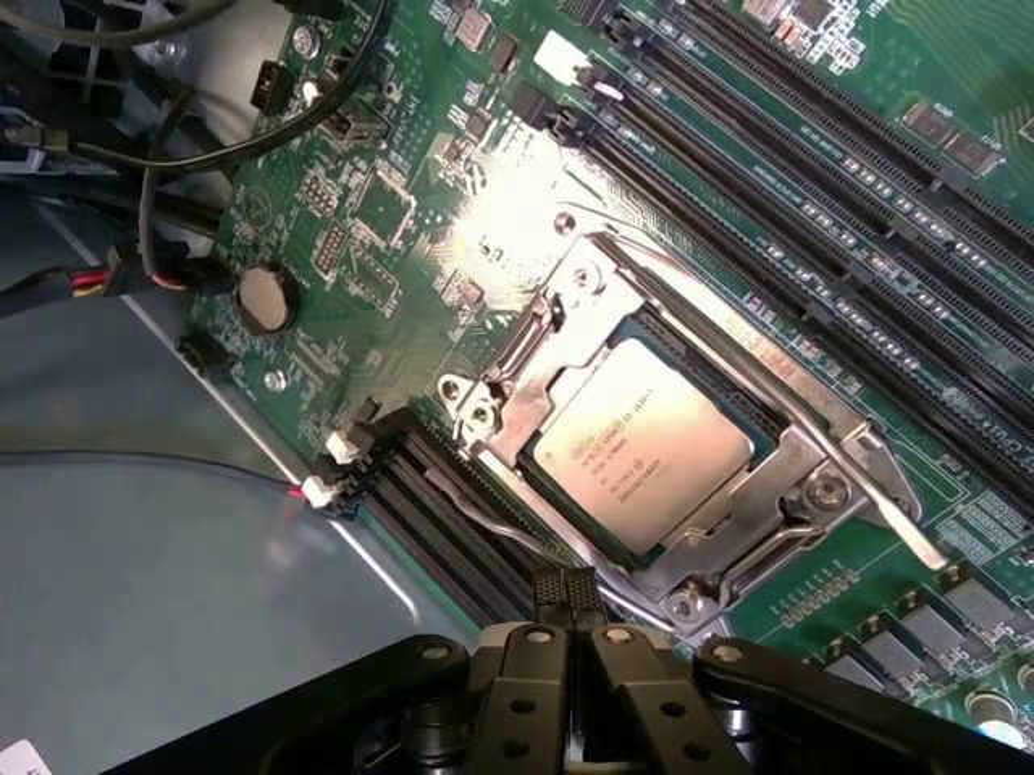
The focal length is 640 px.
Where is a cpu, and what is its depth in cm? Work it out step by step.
Pixel: (645, 454)
Opposite edges: (581, 393), (699, 503)
Span in the image = √((699 − 581)² + (503 − 393)²) = 161 px
Actual span ≈ 3.7 cm
Depth = focal length × actual span ÷ span in the image = 640 × 3.7 ÷ 161 = 14.7 cm
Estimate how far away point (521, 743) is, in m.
0.074
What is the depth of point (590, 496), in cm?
15.7
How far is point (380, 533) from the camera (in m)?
0.203
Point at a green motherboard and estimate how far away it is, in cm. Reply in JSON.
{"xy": [406, 194], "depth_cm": 16.8}
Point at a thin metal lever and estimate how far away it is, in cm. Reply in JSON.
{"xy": [881, 493], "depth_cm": 13.0}
